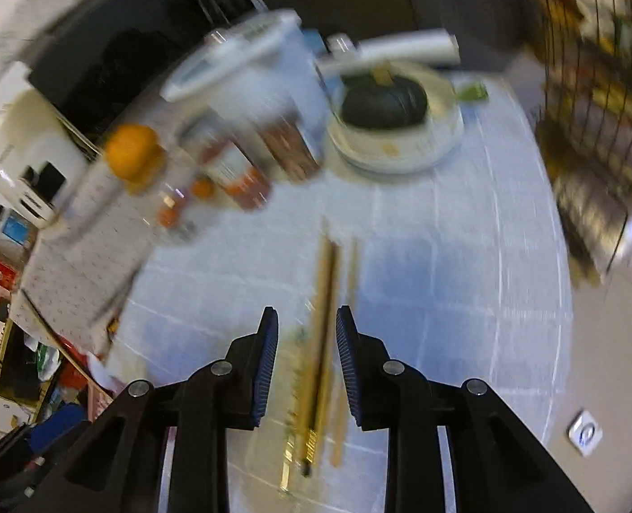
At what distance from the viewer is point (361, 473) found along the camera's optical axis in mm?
191

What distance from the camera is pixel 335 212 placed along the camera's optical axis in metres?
0.326

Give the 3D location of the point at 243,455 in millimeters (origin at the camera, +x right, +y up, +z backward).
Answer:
(-75, -214, -232)

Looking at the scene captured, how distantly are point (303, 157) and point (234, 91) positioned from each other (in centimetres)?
12.3

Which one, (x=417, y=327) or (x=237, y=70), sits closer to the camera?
(x=417, y=327)

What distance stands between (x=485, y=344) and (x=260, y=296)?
24.3 cm

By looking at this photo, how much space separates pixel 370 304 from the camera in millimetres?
264

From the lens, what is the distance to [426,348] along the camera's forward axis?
22.7 cm

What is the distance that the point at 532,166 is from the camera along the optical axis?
248 mm

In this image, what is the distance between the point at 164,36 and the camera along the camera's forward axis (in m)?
0.335

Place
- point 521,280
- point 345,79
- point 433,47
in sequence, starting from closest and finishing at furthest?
point 521,280 → point 433,47 → point 345,79

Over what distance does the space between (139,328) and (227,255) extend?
200 mm

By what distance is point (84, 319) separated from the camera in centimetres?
56.0

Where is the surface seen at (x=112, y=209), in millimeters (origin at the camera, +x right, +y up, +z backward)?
(-469, 106, -509)

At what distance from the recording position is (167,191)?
349mm

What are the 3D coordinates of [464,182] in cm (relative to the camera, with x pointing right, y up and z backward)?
(17.1, 8.4, -27.8)

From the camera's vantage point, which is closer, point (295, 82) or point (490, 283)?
point (490, 283)

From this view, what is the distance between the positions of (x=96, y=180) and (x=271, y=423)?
0.578m

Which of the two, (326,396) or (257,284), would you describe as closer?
(326,396)

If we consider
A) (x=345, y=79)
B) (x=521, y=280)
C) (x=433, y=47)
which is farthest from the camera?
(x=345, y=79)

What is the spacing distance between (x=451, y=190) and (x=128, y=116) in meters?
0.570

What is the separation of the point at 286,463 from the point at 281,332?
0.466ft

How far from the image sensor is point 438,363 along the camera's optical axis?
216 mm
